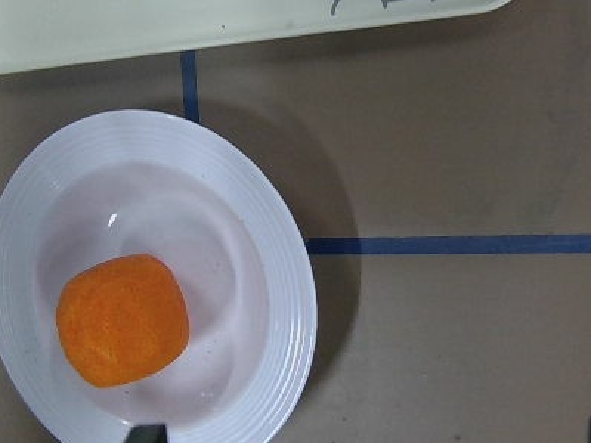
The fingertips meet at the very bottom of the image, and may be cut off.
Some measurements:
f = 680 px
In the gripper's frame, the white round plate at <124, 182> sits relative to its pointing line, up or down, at 39 mm up.
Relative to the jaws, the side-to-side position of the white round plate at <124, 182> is 134 mm to the left.
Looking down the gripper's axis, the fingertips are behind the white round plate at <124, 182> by 260 mm.
